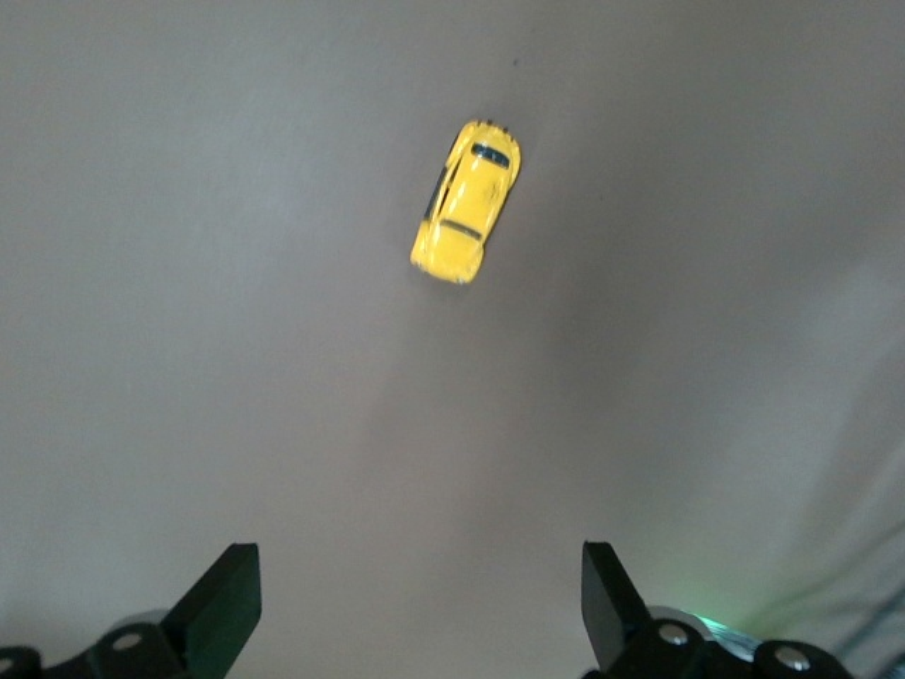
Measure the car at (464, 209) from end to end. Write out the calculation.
True size ≈ 10.2 cm
Edges: (437, 276), (498, 127)
Size in pixels = sqrt((498 - 437)^2 + (276 - 127)^2) = 161 px
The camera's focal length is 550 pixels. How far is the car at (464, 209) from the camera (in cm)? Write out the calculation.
Distance from the camera = focal length * true size / size in pixels = 550 * 10.2 / 161 = 34.8 cm
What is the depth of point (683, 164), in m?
0.39
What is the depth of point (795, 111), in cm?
39.2
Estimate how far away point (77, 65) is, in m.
0.33
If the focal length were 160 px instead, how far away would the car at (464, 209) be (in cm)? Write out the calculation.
Distance from the camera = focal length * true size / size in pixels = 160 * 10.2 / 161 = 10.1 cm
